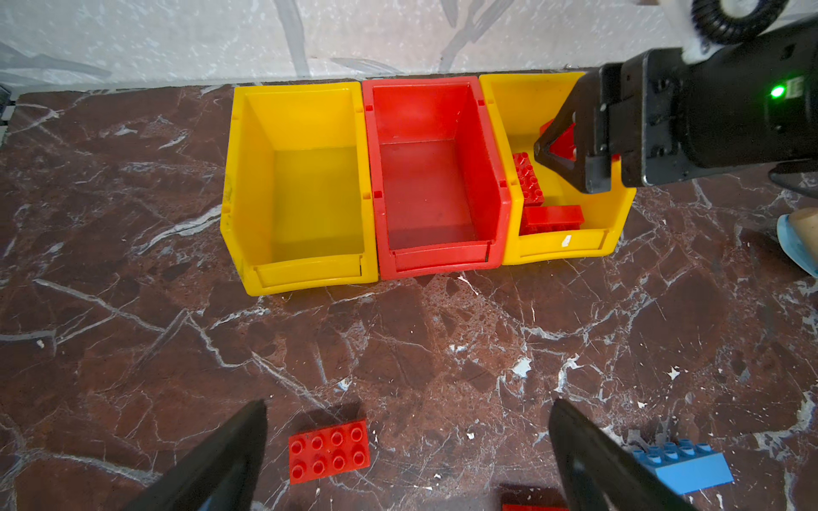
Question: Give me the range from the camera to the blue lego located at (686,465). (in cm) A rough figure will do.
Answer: around 24 cm

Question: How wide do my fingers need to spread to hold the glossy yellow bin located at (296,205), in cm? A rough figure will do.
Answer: around 12 cm

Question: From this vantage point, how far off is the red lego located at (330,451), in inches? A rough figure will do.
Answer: around 9 in

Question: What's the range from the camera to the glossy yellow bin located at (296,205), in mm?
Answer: around 321 mm

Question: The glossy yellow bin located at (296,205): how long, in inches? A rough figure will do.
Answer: around 7 in

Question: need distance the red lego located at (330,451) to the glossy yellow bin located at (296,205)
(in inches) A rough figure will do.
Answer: around 9 in

